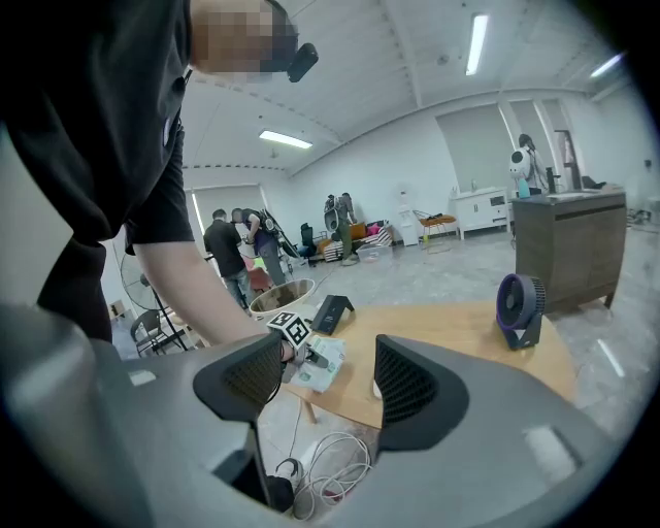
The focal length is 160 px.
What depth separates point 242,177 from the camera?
3200 millimetres

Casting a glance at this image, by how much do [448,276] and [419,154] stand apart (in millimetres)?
2562

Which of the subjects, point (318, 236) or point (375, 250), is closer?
point (375, 250)

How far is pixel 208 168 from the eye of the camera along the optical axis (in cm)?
253.2

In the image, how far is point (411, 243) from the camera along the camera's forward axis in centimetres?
298.7

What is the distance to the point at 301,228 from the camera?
419.6 centimetres

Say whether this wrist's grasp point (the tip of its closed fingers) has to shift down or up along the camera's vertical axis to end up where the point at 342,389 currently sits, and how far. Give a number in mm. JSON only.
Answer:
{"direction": "down", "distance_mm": 309}

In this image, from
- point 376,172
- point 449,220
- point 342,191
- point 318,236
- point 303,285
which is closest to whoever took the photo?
point 303,285

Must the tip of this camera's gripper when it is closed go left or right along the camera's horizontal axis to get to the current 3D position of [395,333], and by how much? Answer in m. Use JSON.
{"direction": "right", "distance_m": 0.248}

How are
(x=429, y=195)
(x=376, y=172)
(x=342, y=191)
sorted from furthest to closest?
1. (x=342, y=191)
2. (x=376, y=172)
3. (x=429, y=195)

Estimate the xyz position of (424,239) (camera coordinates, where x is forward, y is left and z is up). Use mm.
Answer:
(2883, -1962, 390)

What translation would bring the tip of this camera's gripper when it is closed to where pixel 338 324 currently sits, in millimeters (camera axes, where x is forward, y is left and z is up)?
(559, -55, -239)

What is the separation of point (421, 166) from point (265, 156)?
3.340 metres

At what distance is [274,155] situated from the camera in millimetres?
2548

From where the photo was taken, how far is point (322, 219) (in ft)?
13.946

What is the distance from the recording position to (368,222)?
141.73 inches

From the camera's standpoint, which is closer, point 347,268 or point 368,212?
point 347,268

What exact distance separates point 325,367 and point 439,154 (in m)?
3.714

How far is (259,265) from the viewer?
264.7 centimetres

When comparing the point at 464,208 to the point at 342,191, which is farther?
the point at 342,191

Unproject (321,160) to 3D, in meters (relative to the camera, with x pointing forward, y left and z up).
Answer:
(3.662, 0.174, 2.554)

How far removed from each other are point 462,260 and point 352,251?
207.1cm

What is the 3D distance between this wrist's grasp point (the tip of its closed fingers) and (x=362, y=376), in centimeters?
41.1

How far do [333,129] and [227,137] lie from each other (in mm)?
2099

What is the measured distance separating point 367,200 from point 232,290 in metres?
3.218

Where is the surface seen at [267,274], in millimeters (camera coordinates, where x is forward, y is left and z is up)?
(2465, 990, -261)

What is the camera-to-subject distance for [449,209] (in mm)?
2567
